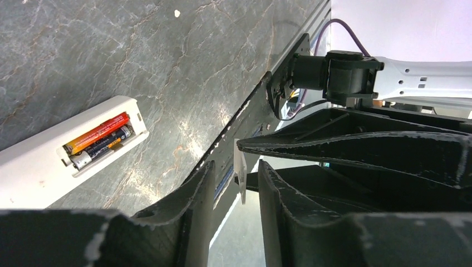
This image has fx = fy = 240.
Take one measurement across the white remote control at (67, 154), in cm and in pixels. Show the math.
True size ≈ 3.9 cm
Opposite edges: (54, 125), (81, 182)
Size in pixels = √((81 - 54)² + (182 - 125)²) = 63 px
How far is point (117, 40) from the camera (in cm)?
17.6
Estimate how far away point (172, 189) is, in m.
0.258
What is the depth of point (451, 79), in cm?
35.0
